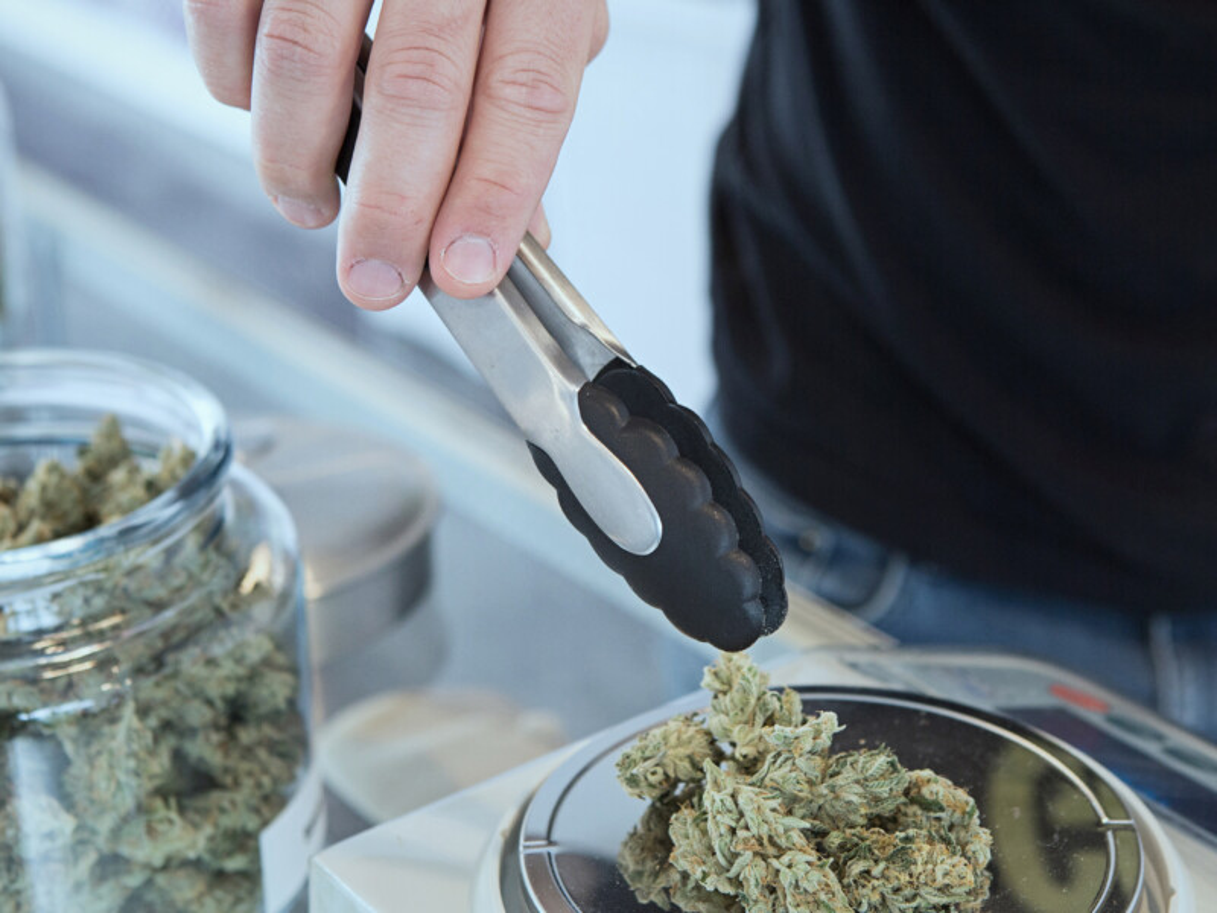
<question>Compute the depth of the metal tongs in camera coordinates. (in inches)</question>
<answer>15.3 in.</answer>
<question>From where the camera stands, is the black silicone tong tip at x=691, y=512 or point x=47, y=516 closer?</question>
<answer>The black silicone tong tip at x=691, y=512.</answer>
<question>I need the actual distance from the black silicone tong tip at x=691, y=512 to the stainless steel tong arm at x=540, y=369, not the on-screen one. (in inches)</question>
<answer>1.7 in.</answer>
